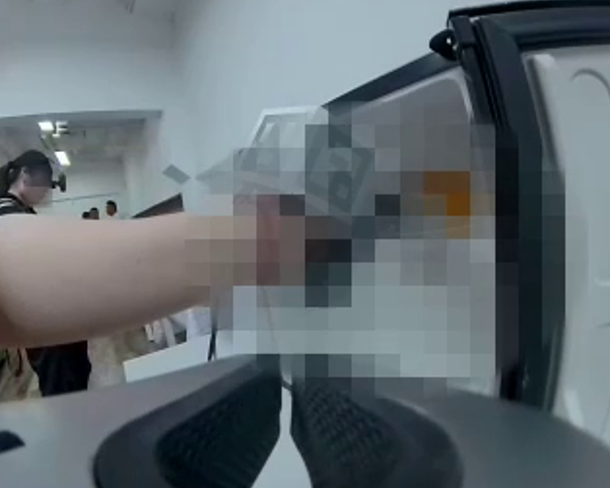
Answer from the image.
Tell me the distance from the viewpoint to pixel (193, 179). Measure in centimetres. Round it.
That's 240 cm.
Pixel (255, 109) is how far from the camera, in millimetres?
Looks like 1566 mm.
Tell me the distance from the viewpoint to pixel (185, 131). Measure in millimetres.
It's about 2384 mm away.
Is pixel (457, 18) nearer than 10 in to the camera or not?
yes
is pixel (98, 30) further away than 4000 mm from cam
no
